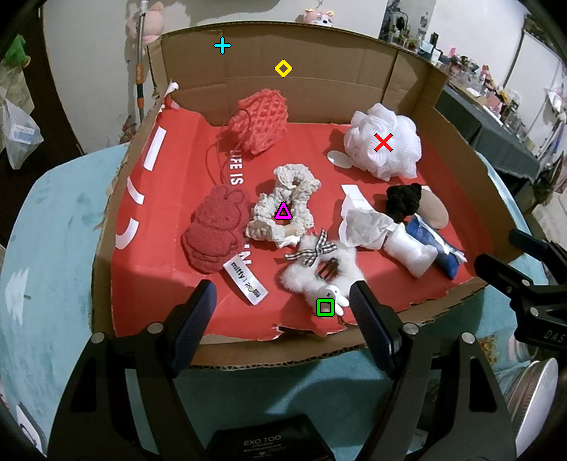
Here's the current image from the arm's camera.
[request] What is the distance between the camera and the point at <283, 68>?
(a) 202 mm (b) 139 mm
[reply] a
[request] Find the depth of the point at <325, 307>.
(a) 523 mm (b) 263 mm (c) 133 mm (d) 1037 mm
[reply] c
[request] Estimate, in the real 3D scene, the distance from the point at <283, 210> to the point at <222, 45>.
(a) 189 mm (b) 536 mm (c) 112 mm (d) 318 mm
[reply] a
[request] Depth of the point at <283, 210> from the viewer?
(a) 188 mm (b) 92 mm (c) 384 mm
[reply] a
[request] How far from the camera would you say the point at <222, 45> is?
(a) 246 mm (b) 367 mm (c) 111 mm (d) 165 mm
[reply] d
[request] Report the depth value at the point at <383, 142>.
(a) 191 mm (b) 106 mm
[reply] a
